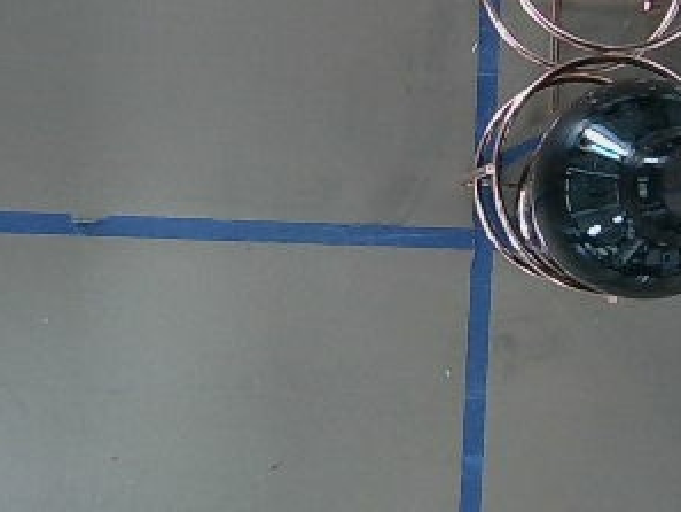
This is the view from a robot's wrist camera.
the spot at (356, 260) camera distance: 49.5 centimetres
the spot at (145, 109) camera range: 49.4 centimetres
the spot at (581, 402) distance to camera: 49.6 centimetres
depth at the spot at (3, 99): 49.6 centimetres
more remote of the spot at (264, 398) and the spot at (645, 115): The spot at (264, 398)
depth to the spot at (416, 86): 49.0 centimetres
direct distance the spot at (581, 402)–the spot at (416, 86): 16.8 centimetres
